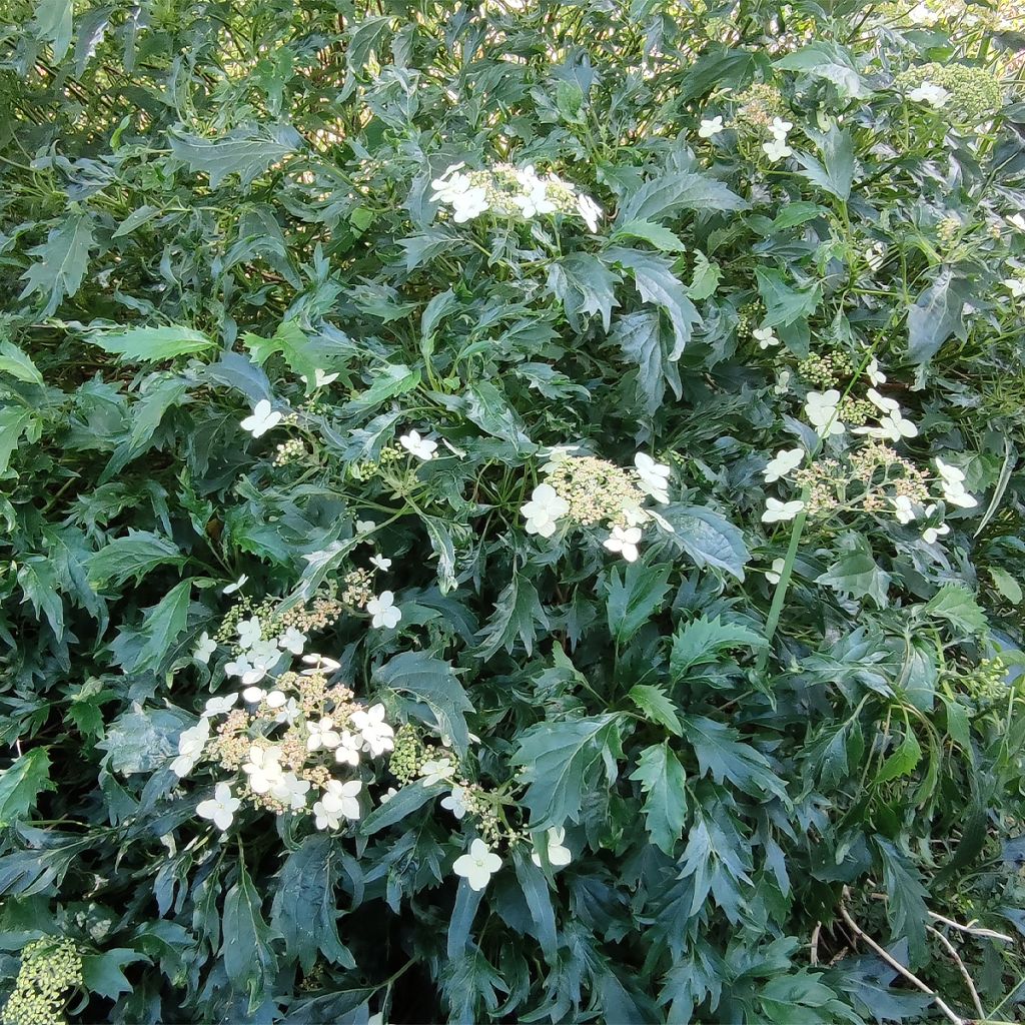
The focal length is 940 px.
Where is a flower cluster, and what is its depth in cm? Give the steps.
Position in the image: (510, 194)
Endpoints: (430, 183), (599, 206)
Size in pixels = sqrt((599 - 430)**2 + (206 - 183)**2) = 171 px
True size ~ 12.9 cm
Depth = focal length * true size / size in pixels = 940 * 12.9 / 171 = 70.9 cm
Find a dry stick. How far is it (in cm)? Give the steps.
Position in the image: (972, 929)
Endpoints: (929, 915), (1014, 941)
Size in pixels = sqrt((1014 - 929)**2 + (941 - 915)**2) = 89 px
True size ~ 7.8 cm
Depth = focal length * true size / size in pixels = 940 * 7.8 / 89 = 82.4 cm
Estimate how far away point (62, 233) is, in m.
0.88
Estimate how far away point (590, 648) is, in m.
0.81
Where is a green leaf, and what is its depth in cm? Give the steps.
Position in the image: (247, 942)
Endpoints: (239, 862), (255, 1008)
Size in pixels = sqrt((255 - 239)**2 + (1008 - 862)**2) = 147 px
True size ~ 11.2 cm
Depth = focal length * true size / size in pixels = 940 * 11.2 / 147 = 71.6 cm
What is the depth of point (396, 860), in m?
0.74
